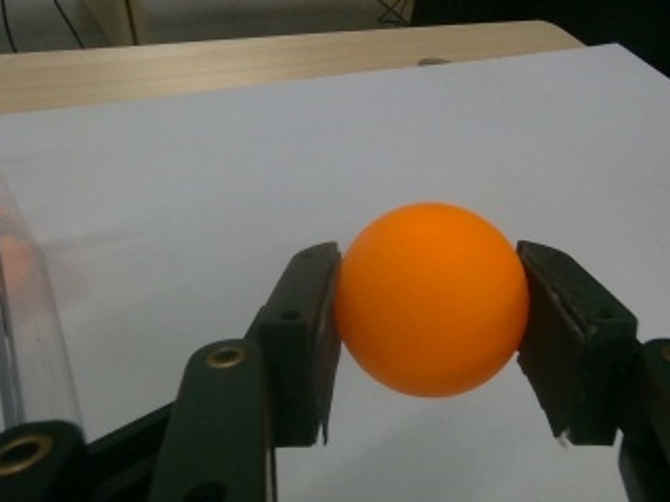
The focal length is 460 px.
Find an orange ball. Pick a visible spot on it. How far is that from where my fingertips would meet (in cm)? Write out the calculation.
Where the fingertips would meet: pixel (422, 281), depth ≈ 11.4 cm
Orange ball: pixel (430, 300), depth ≈ 7.1 cm
Forward = object depth - fingertip depth = 7.1 - 11.4 = -4.3 cm
Right of the fingertips ≈ -0.2 cm
Down from the fingertips ≈ 0.0 cm
Distance = √(forward² + right² + down²) = √((-4.3)² + (-0.2)² + 0.0²) = 4.3 cm
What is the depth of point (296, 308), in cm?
7.5
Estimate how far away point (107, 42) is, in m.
1.369
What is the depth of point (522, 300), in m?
0.080
